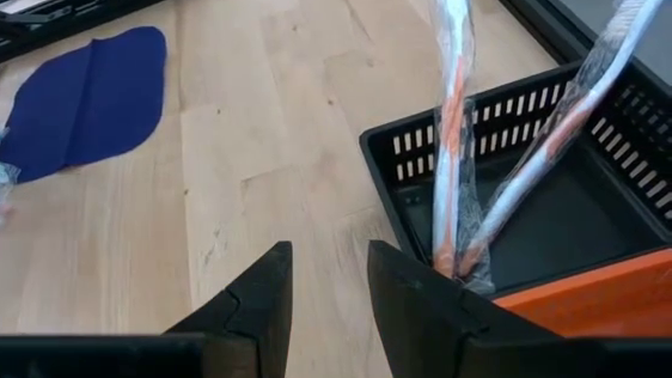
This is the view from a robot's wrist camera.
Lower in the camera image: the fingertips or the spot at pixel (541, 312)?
the spot at pixel (541, 312)

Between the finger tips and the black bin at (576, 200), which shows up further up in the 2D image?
the black bin at (576, 200)

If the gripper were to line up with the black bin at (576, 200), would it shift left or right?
right

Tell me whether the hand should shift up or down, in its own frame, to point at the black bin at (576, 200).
down

